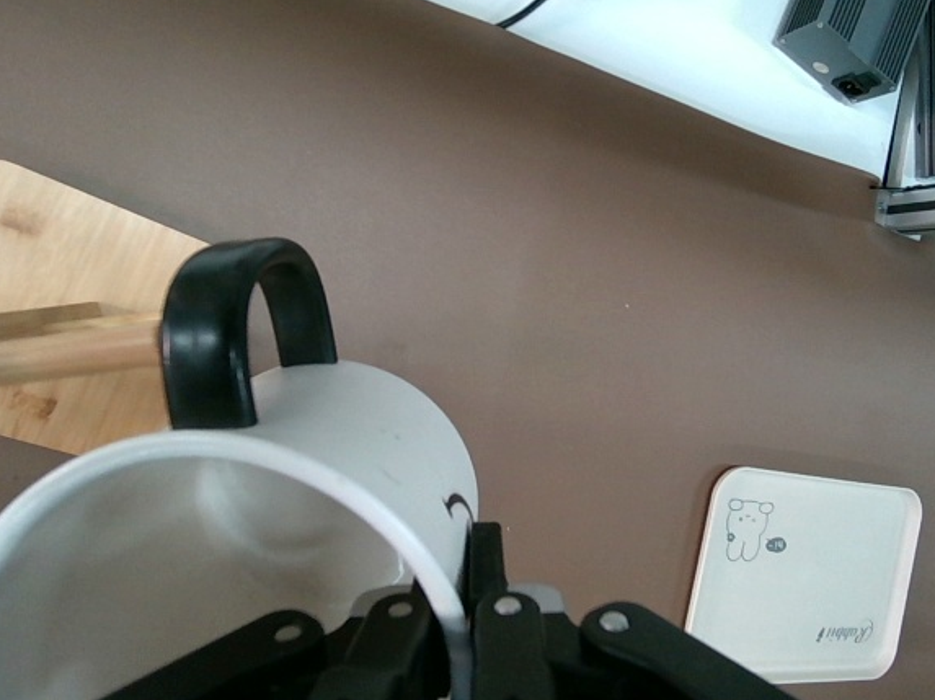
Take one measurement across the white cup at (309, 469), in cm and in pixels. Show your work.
Actual span ≈ 8.7 cm
Endpoints: (51, 473), (472, 468)
Span in pixels = √((472 − 51)² + (473 − 468)²) = 421 px
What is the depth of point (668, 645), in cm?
10.4
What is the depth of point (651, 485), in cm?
59.1
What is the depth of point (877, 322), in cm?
69.3
